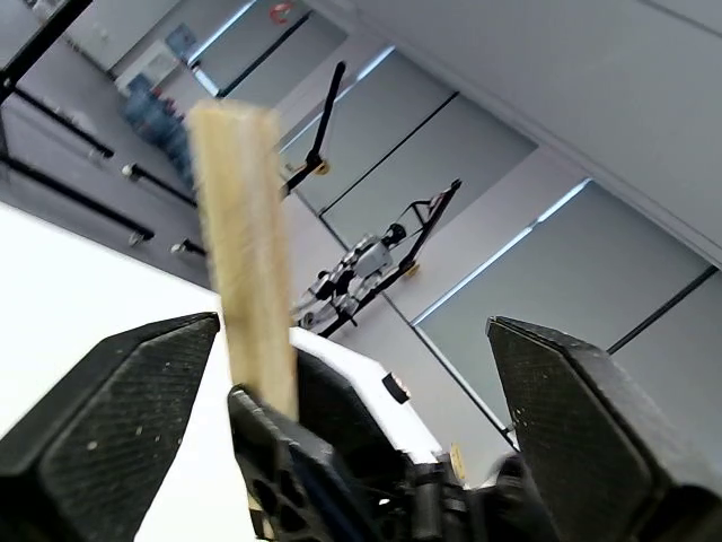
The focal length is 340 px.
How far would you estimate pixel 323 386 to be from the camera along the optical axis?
137 millimetres

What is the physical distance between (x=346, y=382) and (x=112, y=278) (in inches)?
15.17

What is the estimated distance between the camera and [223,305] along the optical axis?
4.29 inches

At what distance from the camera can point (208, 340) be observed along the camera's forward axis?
91 mm

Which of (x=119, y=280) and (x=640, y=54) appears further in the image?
(x=640, y=54)

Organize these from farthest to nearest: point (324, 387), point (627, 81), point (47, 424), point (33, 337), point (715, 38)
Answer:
point (627, 81) > point (715, 38) > point (33, 337) > point (324, 387) > point (47, 424)

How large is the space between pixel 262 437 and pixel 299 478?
0.049 feet

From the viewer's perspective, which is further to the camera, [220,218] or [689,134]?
[689,134]

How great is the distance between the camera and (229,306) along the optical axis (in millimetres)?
108

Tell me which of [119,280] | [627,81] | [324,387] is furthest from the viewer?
[627,81]

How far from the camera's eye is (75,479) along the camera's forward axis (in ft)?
0.163

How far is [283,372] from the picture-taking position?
118 mm

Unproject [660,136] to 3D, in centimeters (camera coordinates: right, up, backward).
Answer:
(158.1, 84.3, -179.8)

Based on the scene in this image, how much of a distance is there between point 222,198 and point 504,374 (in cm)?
9.3

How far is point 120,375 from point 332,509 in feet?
0.201

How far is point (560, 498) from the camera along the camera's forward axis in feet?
0.221

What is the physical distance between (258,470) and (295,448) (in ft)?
0.056

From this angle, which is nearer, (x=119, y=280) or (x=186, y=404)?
(x=186, y=404)

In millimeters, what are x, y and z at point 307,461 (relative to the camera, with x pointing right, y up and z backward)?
(-14, -42, -87)

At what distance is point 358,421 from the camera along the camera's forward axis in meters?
0.143

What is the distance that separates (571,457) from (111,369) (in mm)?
85

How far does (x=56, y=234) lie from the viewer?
1.225ft

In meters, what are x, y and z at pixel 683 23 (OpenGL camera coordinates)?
(1.357, 1.148, -1.394)
